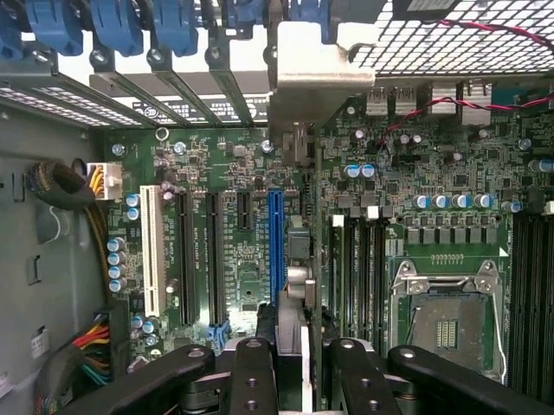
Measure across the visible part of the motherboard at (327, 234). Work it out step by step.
Actual span: about 27.4 cm
Endpoints: (108, 223), (511, 244)
Span in pixels = sqrt((511 - 108)^2 + (244 - 223)^2) = 404 px
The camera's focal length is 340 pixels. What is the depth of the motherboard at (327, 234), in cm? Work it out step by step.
Depth = focal length * actual span / span in pixels = 340 * 27.4 / 404 = 23.1 cm
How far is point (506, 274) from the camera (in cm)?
23.0
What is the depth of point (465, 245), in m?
0.228
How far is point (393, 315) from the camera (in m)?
0.231
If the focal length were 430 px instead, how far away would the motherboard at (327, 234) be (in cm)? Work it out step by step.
Depth = focal length * actual span / span in pixels = 430 * 27.4 / 404 = 29.2 cm
